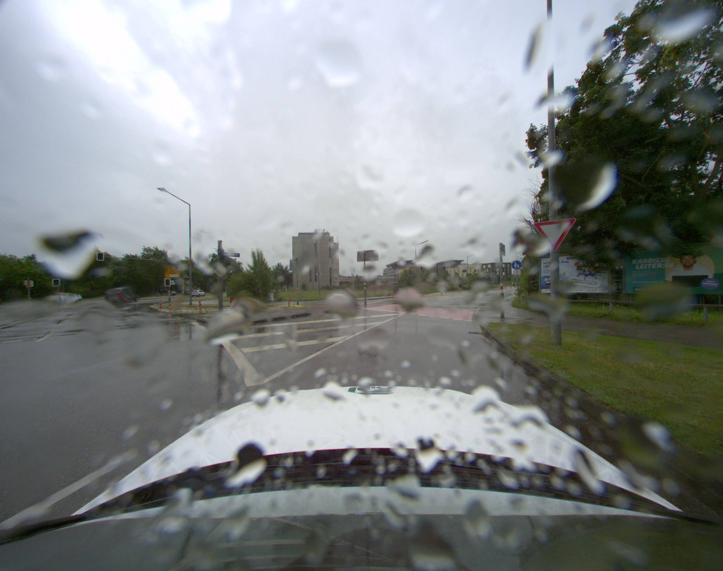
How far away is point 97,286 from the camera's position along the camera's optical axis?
211 ft

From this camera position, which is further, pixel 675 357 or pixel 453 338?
pixel 453 338

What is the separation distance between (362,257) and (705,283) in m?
19.3

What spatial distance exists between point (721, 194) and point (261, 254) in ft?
118

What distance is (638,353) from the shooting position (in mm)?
5831

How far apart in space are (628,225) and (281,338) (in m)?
17.6

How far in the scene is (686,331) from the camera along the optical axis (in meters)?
8.21

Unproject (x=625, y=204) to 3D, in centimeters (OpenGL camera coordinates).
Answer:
(1467, 444, -1532)

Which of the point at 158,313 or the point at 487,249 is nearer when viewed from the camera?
the point at 487,249

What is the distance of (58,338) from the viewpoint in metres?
8.57

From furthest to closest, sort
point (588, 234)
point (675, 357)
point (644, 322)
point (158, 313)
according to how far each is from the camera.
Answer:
point (158, 313), point (588, 234), point (644, 322), point (675, 357)

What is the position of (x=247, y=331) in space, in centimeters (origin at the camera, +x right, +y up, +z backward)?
(-488, -192, -1112)

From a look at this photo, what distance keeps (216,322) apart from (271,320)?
2123 millimetres

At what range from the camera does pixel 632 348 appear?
253 inches

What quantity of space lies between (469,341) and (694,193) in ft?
54.6

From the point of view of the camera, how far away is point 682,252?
13522mm

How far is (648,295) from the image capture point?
1914 centimetres

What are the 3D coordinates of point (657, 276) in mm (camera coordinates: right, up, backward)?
(16393, 395, -15250)

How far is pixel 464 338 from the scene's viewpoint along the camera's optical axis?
8.14 meters

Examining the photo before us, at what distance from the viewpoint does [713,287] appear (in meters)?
13.8

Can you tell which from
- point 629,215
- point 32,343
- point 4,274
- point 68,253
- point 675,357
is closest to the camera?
point 675,357

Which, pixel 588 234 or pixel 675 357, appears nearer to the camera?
pixel 675 357

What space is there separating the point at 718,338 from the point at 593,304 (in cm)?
808
